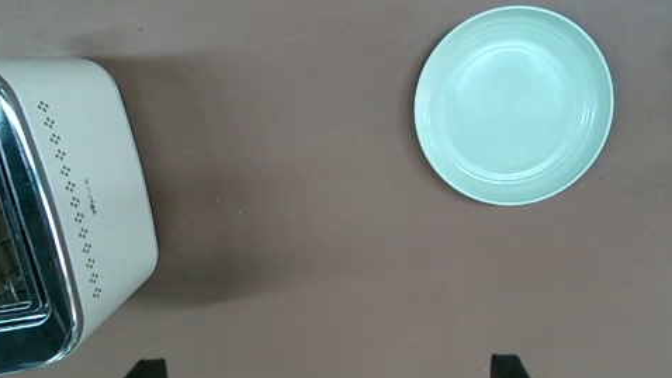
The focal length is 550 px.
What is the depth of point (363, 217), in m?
0.595
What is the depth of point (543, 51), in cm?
55.1
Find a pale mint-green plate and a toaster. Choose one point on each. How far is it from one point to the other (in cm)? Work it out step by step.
Pale mint-green plate: at (513, 93), depth ≈ 56.2 cm
Toaster: at (35, 240), depth ≈ 41.1 cm
Gap across the image ≈ 42.4 cm
Depth gap = 56.2 - 41.1 = 15.1 cm
Total distance = √(gap across the image² + depth gap²) = √(42.4² + 15.1²) = 45.0 cm
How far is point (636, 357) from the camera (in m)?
0.622
